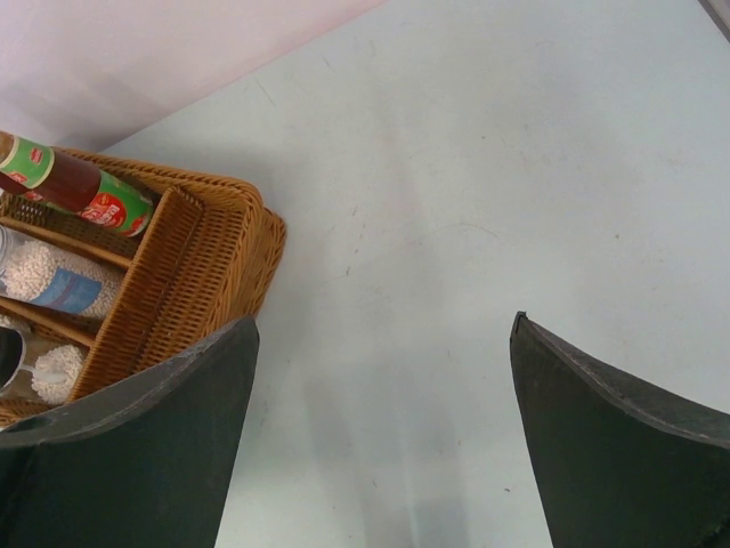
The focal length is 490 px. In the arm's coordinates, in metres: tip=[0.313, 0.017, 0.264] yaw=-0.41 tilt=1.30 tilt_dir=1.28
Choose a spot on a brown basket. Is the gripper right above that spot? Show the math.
Brown basket: pixel (200, 265)
Where the gripper would land: (510, 413)
Offset right in the image ~ -0.307 m
Offset up in the image ~ 0.162 m
Image right, in the arm's axes = (cos(yaw), sin(yaw)) = (cos(-0.41), sin(-0.41)) = (0.917, -0.399)
Image up, in the arm's axes = (-sin(yaw), cos(yaw)) = (0.399, 0.917)
Move = offset right * image right + offset up * image up = -0.307 * (0.917, -0.399) + 0.162 * (0.399, 0.917) = (-0.217, 0.271) m
Target = tip + move = (0.313, 0.017) + (-0.217, 0.271) = (0.096, 0.288) m
Length of the move = sqrt((-0.217)**2 + 0.271**2) = 0.347 m
Lined up (within 0.02 m)? 0.347 >= 0.02, so no
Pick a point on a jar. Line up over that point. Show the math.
Jar: pixel (1, 262)
Where the gripper would land: (510, 413)
Offset right in the image ~ -0.397 m
Offset up in the image ~ 0.125 m
Image right, in the arm's axes = (cos(yaw), sin(yaw)) = (cos(-0.41), sin(-0.41)) = (0.917, -0.399)
Image up, in the arm's axes = (-sin(yaw), cos(yaw)) = (0.399, 0.917)
Move = offset right * image right + offset up * image up = -0.397 * (0.917, -0.399) + 0.125 * (0.399, 0.917) = (-0.314, 0.273) m
Target = tip + move = (0.313, 0.017) + (-0.314, 0.273) = (-0.001, 0.290) m
Length of the move = sqrt((-0.314)**2 + 0.273**2) = 0.416 m
Lined up already (within 0.02 m)? 0.416 >= 0.02, so no
